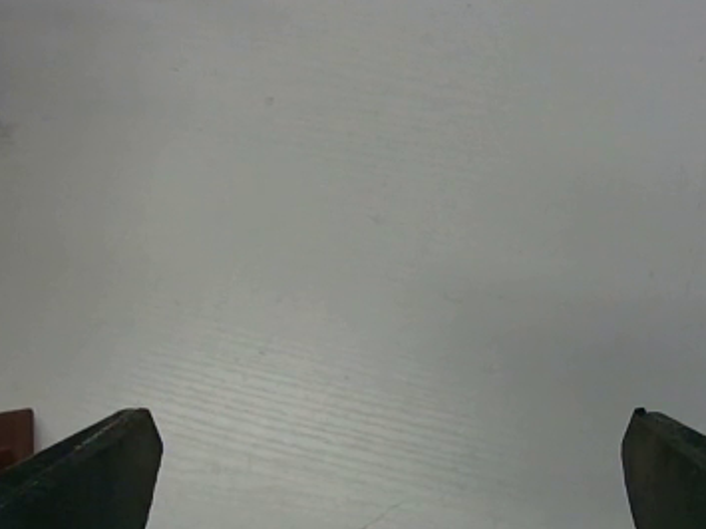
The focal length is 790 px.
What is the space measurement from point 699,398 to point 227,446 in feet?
0.679

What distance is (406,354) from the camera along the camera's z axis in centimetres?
34.9

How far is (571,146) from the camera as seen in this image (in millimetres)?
374

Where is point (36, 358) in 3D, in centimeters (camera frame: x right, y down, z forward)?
(-14.7, 4.4, 36.7)

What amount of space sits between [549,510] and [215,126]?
24.1 cm

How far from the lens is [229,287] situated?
14.52 inches

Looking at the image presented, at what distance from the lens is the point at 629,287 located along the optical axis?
34.8 cm

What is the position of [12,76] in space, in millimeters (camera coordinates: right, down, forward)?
(-176, -97, 420)

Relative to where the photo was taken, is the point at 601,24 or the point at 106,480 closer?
the point at 106,480

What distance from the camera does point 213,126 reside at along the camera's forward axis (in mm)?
398

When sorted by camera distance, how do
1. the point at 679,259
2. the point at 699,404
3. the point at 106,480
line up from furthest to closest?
the point at 679,259 → the point at 699,404 → the point at 106,480

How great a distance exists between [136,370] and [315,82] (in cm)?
16.6

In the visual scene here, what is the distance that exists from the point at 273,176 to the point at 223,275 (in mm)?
55

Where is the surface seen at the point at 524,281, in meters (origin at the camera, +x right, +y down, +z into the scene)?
(0.078, 0.008, 0.355)

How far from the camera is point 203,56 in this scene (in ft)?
1.349

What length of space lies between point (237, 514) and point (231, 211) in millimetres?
141

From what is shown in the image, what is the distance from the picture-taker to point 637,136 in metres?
0.372

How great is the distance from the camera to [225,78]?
406mm

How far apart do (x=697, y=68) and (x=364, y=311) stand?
20.1 cm

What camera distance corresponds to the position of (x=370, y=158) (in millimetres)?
383

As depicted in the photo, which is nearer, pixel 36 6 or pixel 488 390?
pixel 488 390

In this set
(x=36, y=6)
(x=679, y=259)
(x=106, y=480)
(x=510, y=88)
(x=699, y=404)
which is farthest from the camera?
(x=36, y=6)

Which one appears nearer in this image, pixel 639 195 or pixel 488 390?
pixel 488 390
